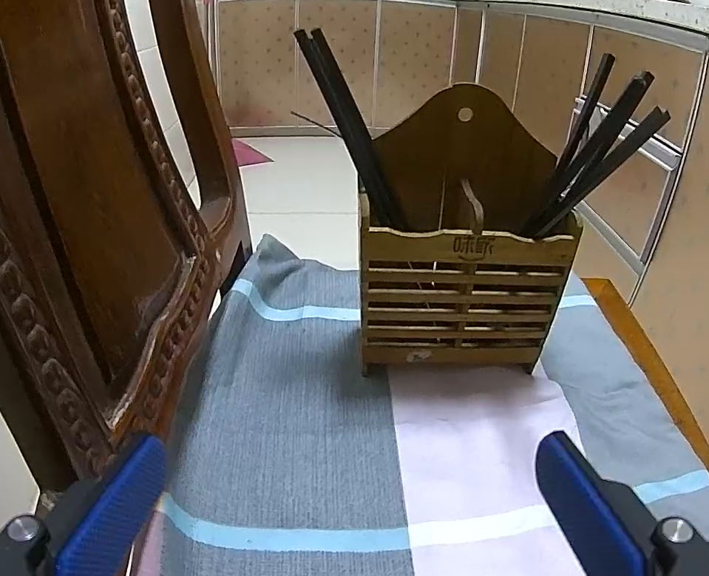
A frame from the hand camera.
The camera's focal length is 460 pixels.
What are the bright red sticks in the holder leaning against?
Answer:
The sticks are black, not red, and they lean against the holder's sides.
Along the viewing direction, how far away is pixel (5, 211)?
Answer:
Pixel (5, 211) is at a depth of 12.4 cm.
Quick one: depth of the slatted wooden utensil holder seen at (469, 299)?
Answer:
The z-distance from the camera to the slatted wooden utensil holder seen at (469, 299) is 29.7 cm.
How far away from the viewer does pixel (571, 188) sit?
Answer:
In this image, the depth of pixel (571, 188) is roughly 26.2 cm.
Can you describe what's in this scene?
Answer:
A holder with slats across its front stands on a cloth, with dark sticks that look like chopsticks leaning out of it. A carved piece of furniture is on the left, and there are tiles and cabinets in the background. Two blue gripper pads show at the bottom corners.
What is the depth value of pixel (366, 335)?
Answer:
The photo places pixel (366, 335) at a depth of 31.9 cm.
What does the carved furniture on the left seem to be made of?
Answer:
Dark brown wood
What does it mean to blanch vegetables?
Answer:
Boil them briefly, then cool them in ice water
